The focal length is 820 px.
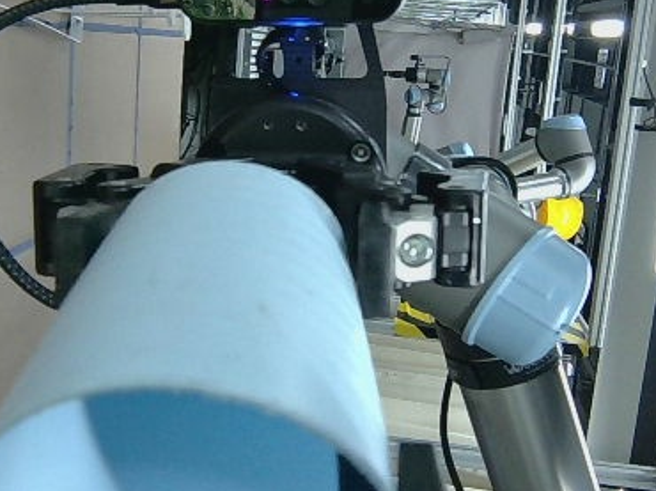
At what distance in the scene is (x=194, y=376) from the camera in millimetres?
121

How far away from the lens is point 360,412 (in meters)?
0.14

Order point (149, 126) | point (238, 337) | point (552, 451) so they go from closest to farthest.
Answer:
point (238, 337) < point (552, 451) < point (149, 126)

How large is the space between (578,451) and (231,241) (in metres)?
0.48

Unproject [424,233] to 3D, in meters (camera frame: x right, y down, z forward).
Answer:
(0.025, -0.003, 0.215)

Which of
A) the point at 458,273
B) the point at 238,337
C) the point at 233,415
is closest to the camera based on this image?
the point at 238,337

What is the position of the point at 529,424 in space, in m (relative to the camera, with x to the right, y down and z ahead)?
(0.136, 0.120, 0.562)

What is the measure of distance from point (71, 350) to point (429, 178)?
15.4 cm

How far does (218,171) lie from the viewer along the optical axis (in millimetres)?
197

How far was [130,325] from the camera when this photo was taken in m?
0.13

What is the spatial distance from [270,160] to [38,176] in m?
0.69

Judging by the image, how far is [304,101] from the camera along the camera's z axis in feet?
0.96

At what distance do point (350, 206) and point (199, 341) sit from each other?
9.9 cm

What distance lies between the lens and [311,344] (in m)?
0.14

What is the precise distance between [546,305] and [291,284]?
0.29 metres

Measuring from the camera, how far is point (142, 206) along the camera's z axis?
0.612 ft

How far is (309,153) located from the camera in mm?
287

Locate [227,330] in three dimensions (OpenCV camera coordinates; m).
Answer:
(-0.016, 0.014, 0.133)

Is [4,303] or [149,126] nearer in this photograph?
[4,303]

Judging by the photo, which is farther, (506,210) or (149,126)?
(149,126)

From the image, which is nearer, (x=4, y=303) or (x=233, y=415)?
(x=233, y=415)

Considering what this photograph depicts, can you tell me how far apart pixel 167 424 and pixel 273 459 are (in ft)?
0.08

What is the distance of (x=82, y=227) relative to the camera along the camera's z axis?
0.20 m
